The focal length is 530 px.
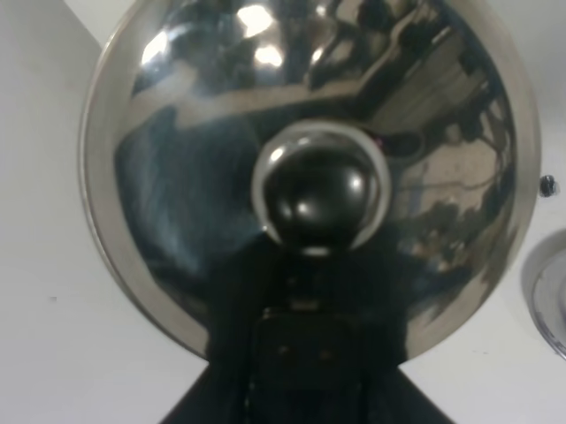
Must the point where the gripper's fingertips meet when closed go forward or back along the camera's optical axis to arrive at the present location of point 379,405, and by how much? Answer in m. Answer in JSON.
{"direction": "back", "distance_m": 0.035}

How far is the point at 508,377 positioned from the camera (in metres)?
0.328

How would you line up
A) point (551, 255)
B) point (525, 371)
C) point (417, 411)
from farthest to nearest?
1. point (525, 371)
2. point (551, 255)
3. point (417, 411)

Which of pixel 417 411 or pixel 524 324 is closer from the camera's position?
pixel 417 411

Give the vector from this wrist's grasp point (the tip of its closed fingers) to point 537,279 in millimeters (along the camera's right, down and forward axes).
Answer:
(118, 1, 140)

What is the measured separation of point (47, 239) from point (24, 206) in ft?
0.083

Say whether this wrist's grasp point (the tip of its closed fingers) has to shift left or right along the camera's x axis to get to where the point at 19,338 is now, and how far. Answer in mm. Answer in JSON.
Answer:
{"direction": "left", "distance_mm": 164}

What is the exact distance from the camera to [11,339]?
0.323m

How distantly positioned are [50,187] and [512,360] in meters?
0.307

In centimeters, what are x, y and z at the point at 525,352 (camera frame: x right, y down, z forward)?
(13.4, 7.7, 30.4)

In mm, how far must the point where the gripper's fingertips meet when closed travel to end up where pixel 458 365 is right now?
259

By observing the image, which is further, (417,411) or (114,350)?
(114,350)

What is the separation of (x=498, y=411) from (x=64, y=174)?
330mm

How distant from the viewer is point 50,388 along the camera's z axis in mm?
328

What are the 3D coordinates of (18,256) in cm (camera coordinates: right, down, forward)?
(-16.7, 2.5, 33.5)

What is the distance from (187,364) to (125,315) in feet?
0.184

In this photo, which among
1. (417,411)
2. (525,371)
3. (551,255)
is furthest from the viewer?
(525,371)

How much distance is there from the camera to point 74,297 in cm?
34.9

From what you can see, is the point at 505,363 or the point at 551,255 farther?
the point at 505,363

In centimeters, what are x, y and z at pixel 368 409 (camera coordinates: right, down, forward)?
(1.4, 3.3, 9.2)

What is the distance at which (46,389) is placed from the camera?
0.327 metres

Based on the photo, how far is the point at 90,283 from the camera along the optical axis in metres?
0.357

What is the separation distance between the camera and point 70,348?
1.115 feet

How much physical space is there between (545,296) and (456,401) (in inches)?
5.73

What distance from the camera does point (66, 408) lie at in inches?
13.00

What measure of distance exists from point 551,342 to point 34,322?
0.298 meters

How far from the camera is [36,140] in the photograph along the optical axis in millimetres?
358
